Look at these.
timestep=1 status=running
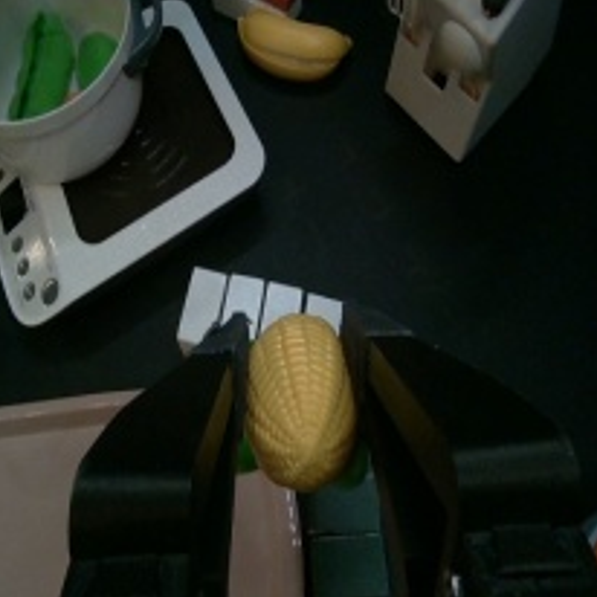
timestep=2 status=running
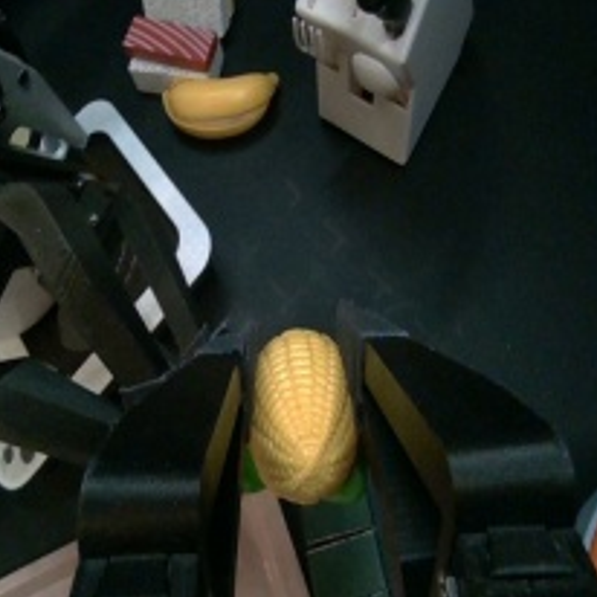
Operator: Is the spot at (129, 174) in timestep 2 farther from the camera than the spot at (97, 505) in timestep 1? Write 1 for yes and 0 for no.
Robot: 1
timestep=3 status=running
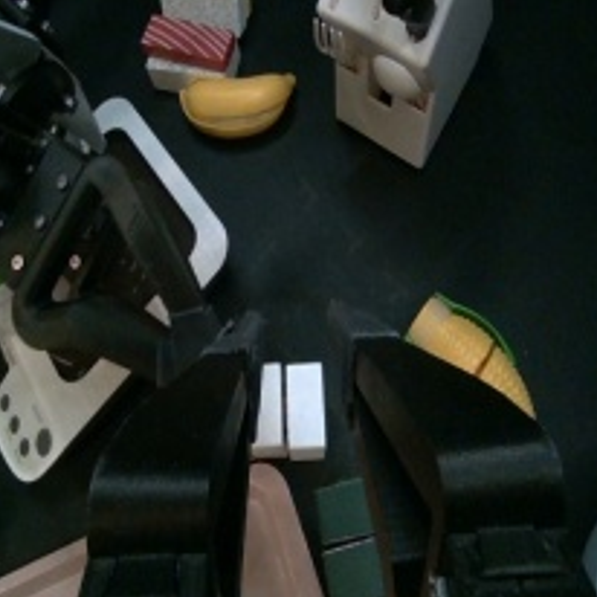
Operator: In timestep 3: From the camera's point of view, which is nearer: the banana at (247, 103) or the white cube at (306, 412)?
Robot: the white cube
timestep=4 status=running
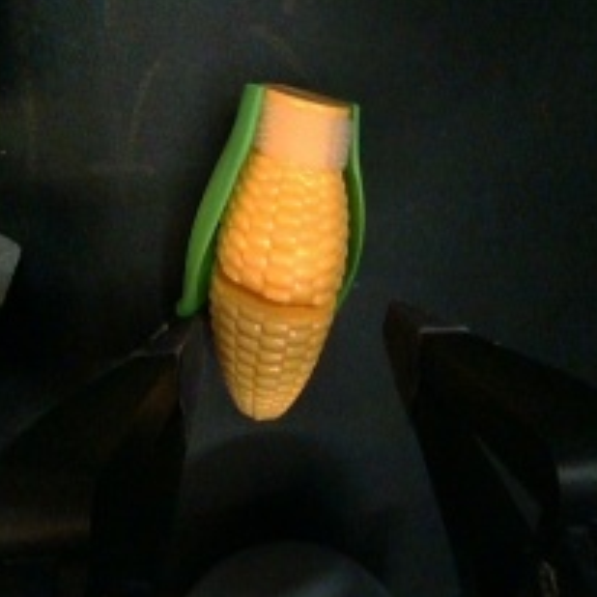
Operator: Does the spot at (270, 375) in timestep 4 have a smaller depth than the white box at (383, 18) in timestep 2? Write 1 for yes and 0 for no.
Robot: 1
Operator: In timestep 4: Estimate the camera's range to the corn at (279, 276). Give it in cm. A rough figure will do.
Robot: about 12 cm
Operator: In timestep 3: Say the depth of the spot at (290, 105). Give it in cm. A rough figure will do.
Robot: about 35 cm
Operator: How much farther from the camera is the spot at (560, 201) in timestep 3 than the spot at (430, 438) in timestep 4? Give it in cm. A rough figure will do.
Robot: 18 cm
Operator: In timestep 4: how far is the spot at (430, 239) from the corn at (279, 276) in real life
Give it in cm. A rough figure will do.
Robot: about 8 cm
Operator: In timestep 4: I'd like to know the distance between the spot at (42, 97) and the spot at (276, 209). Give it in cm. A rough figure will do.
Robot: about 7 cm
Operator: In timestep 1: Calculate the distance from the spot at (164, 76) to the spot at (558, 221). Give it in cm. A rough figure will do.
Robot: about 28 cm
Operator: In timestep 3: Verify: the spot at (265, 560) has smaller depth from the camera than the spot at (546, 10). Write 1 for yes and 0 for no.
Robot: 1
